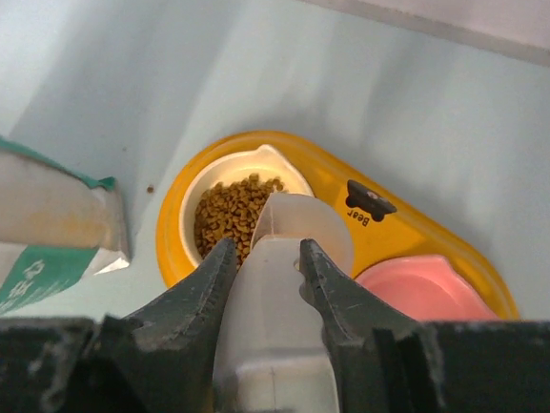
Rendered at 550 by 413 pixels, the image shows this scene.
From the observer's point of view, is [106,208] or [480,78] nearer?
[106,208]

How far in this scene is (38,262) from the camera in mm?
322

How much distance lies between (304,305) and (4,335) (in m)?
0.076

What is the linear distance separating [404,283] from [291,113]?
0.213 metres

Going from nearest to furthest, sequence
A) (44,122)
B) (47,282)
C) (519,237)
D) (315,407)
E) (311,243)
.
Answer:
(315,407) < (311,243) < (47,282) < (519,237) < (44,122)

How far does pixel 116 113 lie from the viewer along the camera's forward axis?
1.551 feet

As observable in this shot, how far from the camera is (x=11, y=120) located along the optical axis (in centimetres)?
48.5

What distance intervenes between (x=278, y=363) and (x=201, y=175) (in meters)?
0.317

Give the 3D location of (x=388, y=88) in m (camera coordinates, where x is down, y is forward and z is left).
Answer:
(-0.129, 0.447, -0.124)

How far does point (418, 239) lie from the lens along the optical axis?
14.17 inches

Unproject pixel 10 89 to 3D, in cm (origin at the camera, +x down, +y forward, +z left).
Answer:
(-14.6, 49.7, 32.8)

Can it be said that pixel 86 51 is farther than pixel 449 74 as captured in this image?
Yes

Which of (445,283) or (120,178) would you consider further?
(120,178)

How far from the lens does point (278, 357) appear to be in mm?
81

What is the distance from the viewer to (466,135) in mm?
425

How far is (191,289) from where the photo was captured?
0.097 m

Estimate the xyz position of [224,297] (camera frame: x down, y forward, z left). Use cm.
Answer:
(2.3, 10.5, 1.3)

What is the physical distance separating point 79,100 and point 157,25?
0.133 m

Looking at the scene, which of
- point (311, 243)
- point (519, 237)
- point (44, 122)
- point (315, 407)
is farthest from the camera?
point (44, 122)

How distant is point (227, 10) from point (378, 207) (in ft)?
1.021

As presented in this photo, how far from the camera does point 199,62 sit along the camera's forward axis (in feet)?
1.573

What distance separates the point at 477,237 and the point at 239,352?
37.3 cm

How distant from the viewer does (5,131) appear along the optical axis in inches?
18.99
